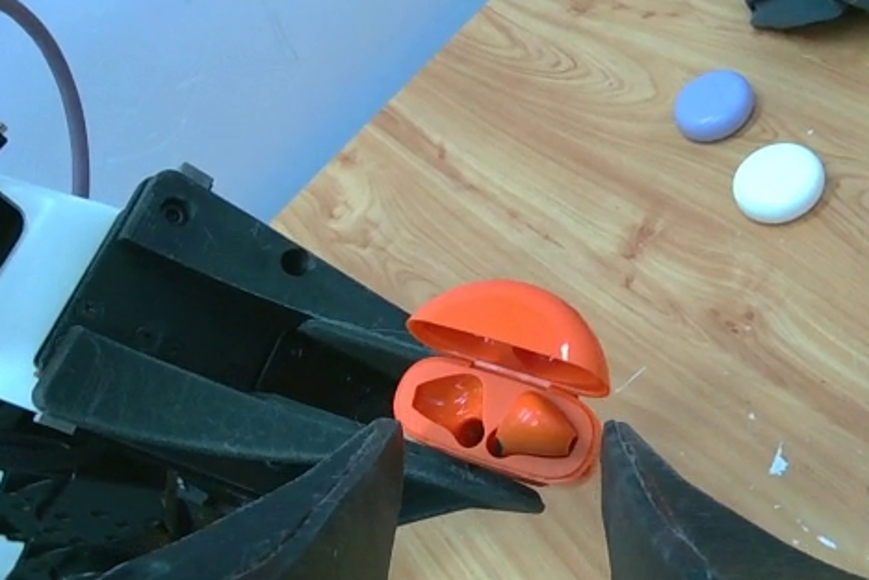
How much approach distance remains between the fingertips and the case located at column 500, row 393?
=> 1.5 cm
